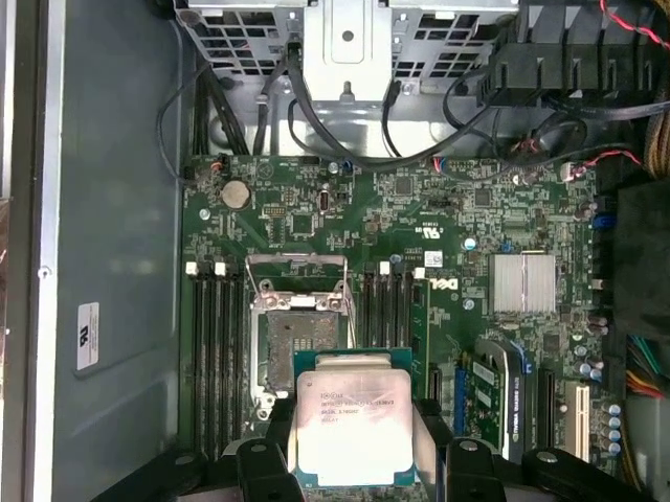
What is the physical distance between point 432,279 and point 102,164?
22.0 cm

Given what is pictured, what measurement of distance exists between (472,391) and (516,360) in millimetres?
51

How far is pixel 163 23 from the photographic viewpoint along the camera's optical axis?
0.891ft

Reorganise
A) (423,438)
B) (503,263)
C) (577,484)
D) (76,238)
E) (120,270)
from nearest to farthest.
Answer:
(577,484)
(423,438)
(76,238)
(120,270)
(503,263)

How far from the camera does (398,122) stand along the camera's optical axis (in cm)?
31.9

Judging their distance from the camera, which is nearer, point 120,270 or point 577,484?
point 577,484

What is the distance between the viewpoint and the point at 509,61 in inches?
9.06

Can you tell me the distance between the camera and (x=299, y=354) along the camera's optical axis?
15.8 centimetres

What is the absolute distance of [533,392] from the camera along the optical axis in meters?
0.30

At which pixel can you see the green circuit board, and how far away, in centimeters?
(418, 221), 30.4 centimeters

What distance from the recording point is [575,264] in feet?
0.99

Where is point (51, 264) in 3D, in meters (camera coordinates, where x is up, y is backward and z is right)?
(-0.003, -0.157, -0.107)

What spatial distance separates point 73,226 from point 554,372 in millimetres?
308

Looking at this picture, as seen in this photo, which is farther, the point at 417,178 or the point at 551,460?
the point at 417,178

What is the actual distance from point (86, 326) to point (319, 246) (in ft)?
0.52

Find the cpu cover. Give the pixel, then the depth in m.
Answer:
(297, 279), 0.304 m

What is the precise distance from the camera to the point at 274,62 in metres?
0.29

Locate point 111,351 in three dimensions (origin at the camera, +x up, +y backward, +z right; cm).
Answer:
(-5.1, -21.6, -11.6)

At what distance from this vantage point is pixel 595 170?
11.93 inches
